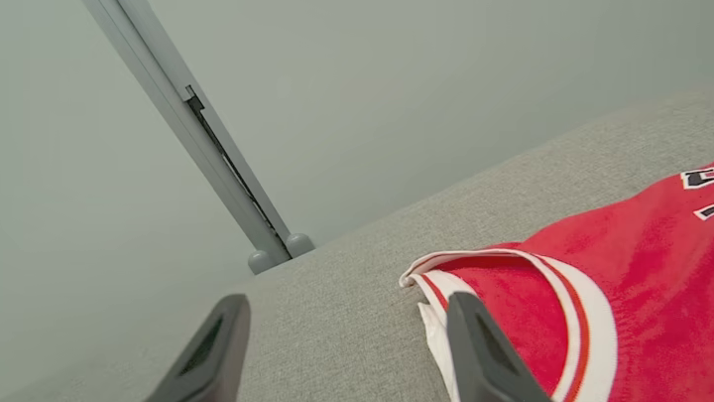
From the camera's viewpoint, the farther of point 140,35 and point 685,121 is point 140,35.
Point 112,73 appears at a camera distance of 640 mm.
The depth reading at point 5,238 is 722 mm.
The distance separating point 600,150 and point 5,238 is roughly 810 mm.
